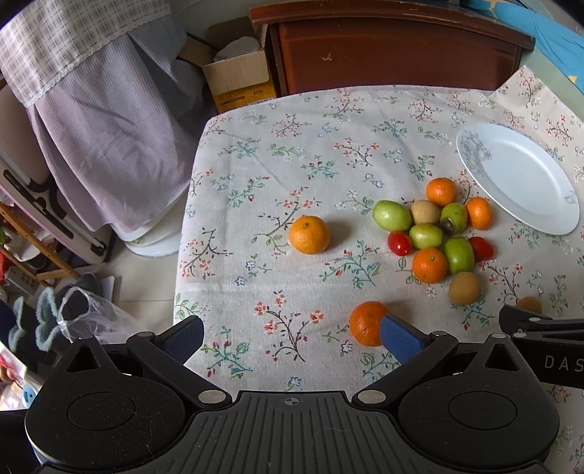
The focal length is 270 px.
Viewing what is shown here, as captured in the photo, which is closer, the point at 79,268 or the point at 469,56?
the point at 469,56

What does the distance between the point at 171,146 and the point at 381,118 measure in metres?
0.38

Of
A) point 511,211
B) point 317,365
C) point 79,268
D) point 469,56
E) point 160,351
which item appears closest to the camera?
point 160,351

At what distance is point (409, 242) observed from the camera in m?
0.22

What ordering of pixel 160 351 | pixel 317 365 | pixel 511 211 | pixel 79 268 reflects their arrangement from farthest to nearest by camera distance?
pixel 79 268
pixel 511 211
pixel 317 365
pixel 160 351

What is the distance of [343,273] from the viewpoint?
22.4cm

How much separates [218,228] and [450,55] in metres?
0.45

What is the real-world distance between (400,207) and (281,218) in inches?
4.44

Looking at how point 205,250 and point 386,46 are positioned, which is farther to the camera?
point 386,46

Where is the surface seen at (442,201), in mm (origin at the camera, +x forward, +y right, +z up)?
(233, 145, 49)

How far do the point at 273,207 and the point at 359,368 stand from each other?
17.3cm

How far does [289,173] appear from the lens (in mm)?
298

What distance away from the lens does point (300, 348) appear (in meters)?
0.20

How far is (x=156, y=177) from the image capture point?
0.50 m

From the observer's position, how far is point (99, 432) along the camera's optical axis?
0.127 ft

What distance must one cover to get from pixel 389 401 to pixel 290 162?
28.9 centimetres

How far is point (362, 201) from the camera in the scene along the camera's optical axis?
26.5 centimetres

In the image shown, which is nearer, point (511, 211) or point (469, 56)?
point (511, 211)

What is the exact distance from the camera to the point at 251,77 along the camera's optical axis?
0.45 m

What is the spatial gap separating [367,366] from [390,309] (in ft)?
0.16

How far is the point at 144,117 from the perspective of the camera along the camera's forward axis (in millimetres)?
398

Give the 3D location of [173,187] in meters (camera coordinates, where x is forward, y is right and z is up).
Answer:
(0.534, -0.257, 0.139)

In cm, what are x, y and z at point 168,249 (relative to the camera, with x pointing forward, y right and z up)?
(65.9, -32.6, 0.7)
